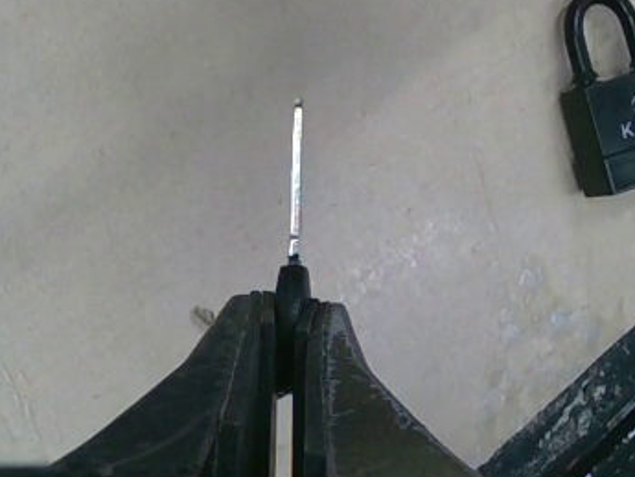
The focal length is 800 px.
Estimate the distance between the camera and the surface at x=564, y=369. The camera is separated from the surface at x=564, y=369 by 35.7cm.
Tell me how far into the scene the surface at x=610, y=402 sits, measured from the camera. From the viewpoint of this photo, the surface at x=610, y=402 is 36.8cm away.
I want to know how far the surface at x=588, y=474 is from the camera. From the look of it, the surface at x=588, y=474 is 36.2cm from the camera.
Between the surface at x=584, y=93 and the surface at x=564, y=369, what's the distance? The real-world distance between the surface at x=584, y=93 and the surface at x=564, y=369 is approximately 12.3cm.
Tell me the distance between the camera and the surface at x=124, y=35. The estimated depth of the surface at x=124, y=35 from the camera is 27.6cm.
